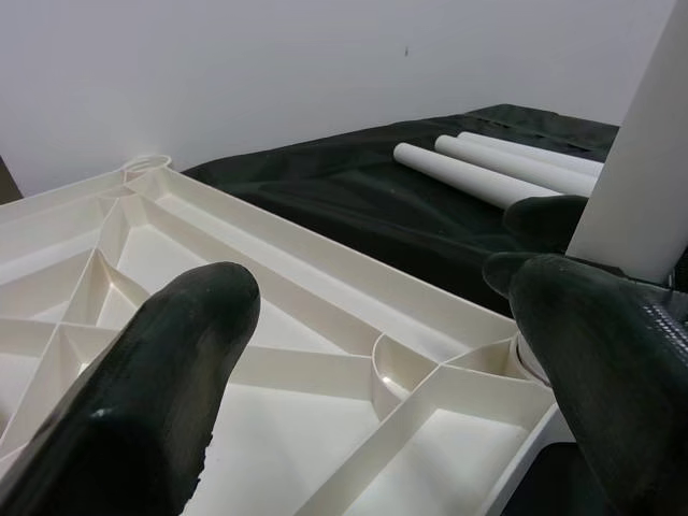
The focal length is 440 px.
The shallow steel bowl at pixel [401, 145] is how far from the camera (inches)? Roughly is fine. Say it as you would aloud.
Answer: Not in this picture
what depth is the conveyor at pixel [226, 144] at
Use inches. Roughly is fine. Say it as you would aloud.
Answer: Conveyor not found
Give the pixel coordinates of a corner socket.
Answer: [414, 366]
